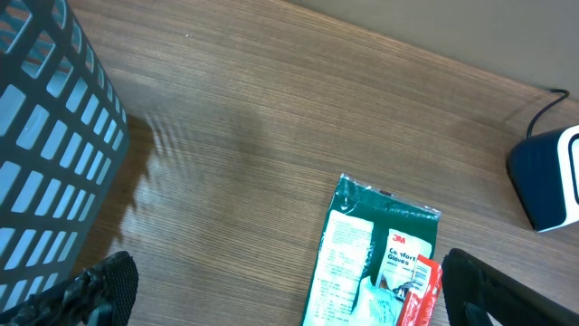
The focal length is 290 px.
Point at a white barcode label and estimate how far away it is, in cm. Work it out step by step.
Pixel: (421, 277)
Edges: (417, 293), (424, 264)
Apparent size = √((424 - 417)² + (293 - 264)²) = 30 px
Physical size ≈ 3.3 cm
Depth = focal length · physical size / apparent size = 290 · 3.3 / 30 = 31.9 cm
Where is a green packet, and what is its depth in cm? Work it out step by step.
Pixel: (378, 231)
Edges: (319, 248), (413, 273)
Apparent size = √((413 - 319)² + (273 - 248)²) = 97 px
Physical size ≈ 11.2 cm
Depth = focal length · physical size / apparent size = 290 · 11.2 / 97 = 33.5 cm
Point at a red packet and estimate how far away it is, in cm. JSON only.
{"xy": [421, 297], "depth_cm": 32.8}
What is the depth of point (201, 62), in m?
0.39
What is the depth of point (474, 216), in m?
0.38
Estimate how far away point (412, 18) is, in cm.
40.8
